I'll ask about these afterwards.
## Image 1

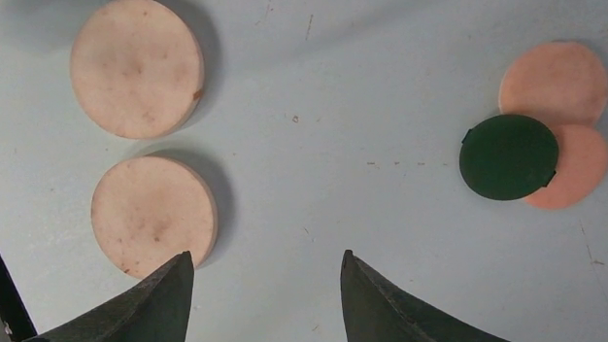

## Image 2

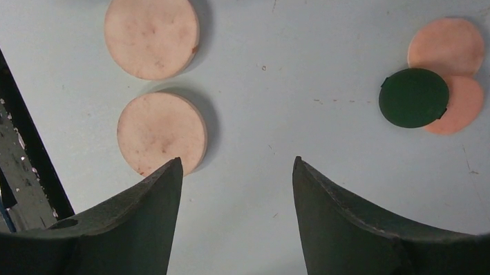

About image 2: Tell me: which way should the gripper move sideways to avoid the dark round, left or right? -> left
